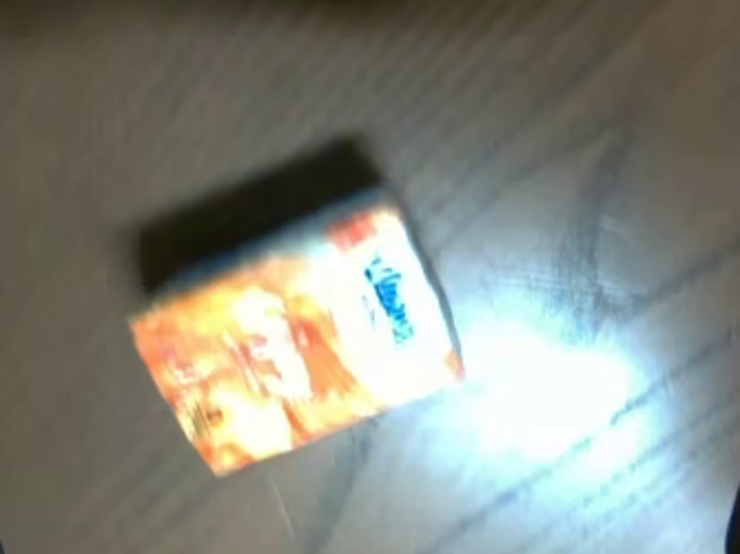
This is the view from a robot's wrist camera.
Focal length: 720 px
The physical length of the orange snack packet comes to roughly 7.4 cm.
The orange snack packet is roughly 5.1 cm across.
